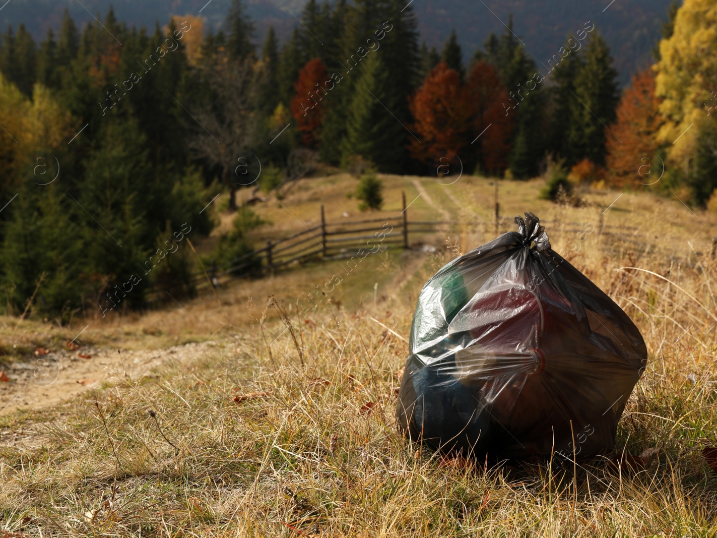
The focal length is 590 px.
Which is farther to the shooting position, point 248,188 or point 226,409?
point 248,188

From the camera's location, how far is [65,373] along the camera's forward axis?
6390 mm

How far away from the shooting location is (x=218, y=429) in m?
3.11

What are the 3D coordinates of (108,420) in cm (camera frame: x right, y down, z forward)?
(-152, 92, 355)

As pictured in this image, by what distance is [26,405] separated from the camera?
5.03m

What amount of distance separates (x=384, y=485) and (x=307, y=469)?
1.37ft

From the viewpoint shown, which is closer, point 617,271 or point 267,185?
point 617,271

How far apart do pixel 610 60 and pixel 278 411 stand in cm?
4759

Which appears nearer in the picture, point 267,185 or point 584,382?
point 584,382

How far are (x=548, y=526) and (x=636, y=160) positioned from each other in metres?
37.2

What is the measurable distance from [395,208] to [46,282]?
61.2ft

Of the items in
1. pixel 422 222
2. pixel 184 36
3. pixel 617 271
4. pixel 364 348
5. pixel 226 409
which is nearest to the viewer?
pixel 226 409

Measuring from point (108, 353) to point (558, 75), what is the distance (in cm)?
4519

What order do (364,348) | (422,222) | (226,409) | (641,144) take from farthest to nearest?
(641,144) → (422,222) → (364,348) → (226,409)

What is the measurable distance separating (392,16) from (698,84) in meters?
26.9

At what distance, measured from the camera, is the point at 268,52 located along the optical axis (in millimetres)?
57245

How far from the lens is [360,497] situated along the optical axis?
2.40m

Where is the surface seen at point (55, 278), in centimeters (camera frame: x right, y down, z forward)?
(-733, 23, 1404)

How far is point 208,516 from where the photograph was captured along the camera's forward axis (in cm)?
240

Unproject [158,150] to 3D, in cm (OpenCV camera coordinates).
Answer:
(-1373, -814, 4015)

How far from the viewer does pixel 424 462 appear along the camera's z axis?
2.67m

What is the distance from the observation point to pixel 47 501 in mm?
2614

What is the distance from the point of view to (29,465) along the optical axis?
10.2 ft
